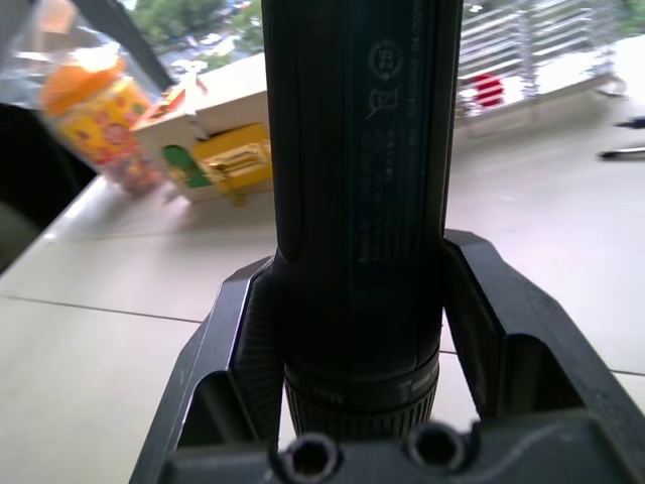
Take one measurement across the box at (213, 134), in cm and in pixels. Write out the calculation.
Actual size ≈ 13.2 cm
Endpoints: (192, 79), (239, 200)
Size in pixels = √((239 - 192)² + (200 - 79)²) = 130 px
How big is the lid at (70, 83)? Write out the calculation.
Actual size ≈ 9.4 cm
Endpoints: (42, 101), (116, 57)
Size in pixels = √((116 - 42)² + (101 - 57)²) = 86 px
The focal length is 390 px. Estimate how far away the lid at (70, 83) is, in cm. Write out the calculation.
Depth = focal length × actual size / size in pixels = 390 × 9.4 / 86 = 42.6 cm
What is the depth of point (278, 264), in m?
0.079
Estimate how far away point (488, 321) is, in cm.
6.1
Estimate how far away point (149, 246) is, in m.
0.463
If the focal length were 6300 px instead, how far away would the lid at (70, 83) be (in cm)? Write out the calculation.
Depth = focal length × actual size / size in pixels = 6300 × 9.4 / 86 = 688.6 cm
